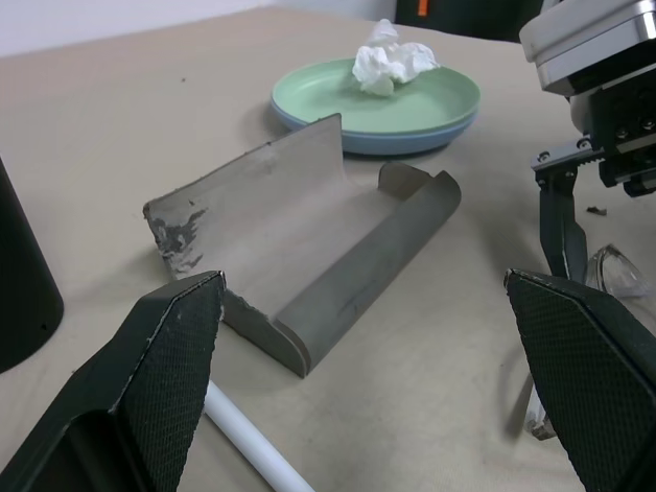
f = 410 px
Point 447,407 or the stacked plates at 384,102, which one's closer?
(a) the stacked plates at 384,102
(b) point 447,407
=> (b)
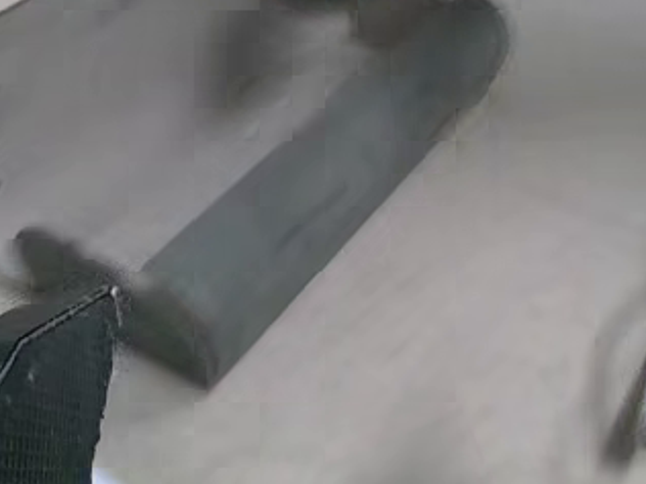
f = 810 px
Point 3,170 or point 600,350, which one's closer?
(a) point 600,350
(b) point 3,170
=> (a)
